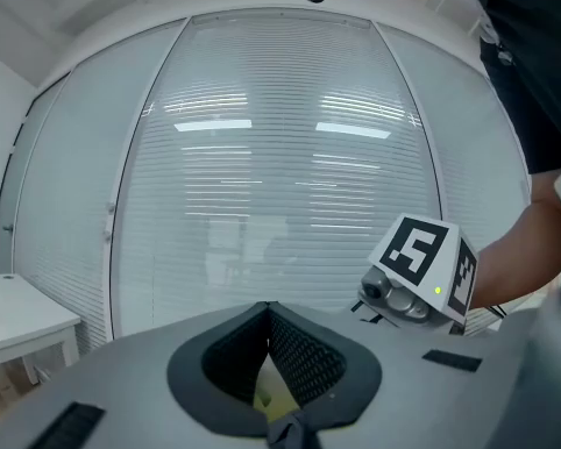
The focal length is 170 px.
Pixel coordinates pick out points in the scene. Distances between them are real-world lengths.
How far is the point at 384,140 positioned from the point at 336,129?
0.560 ft

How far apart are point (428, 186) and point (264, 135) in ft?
1.887

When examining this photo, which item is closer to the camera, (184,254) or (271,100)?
(184,254)

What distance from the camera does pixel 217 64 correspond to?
0.541 metres

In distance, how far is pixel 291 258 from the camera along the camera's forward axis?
466 millimetres

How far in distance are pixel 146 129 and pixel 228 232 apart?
517mm

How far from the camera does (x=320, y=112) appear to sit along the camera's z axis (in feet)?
1.702

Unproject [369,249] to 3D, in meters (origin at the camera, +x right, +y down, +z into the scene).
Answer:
(0.252, 0.072, 0.472)

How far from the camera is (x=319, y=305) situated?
1.486 ft

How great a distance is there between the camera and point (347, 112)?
0.522 metres

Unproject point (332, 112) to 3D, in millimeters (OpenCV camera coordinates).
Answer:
(179, -376, 520)

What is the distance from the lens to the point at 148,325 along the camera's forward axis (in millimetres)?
428

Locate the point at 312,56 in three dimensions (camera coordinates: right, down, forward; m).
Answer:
(0.147, -0.699, 0.554)

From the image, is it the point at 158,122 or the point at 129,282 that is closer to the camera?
the point at 129,282

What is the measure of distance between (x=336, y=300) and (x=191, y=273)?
41.1 centimetres

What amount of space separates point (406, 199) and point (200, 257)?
0.645m

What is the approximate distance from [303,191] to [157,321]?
59.3 centimetres

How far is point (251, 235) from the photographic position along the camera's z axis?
0.470 meters

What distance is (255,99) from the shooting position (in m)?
0.520

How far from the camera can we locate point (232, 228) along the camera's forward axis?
0.471 meters

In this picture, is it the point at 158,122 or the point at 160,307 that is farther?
the point at 158,122
